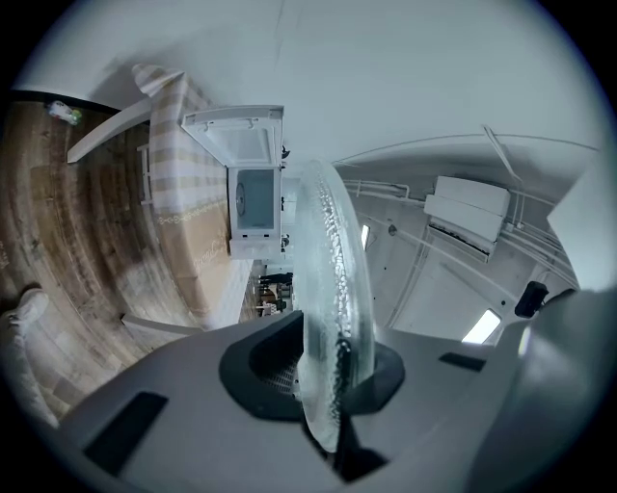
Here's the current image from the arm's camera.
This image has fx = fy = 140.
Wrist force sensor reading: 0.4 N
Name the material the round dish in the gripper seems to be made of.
Clear glass
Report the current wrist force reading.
The wrist force sensor reads 0.4 N.
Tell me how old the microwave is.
The photo can't show how old the microwave is.
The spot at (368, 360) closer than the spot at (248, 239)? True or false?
True
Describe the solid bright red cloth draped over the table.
The cloth on the table isn't solid bright red; it has a beige and white checked pattern.
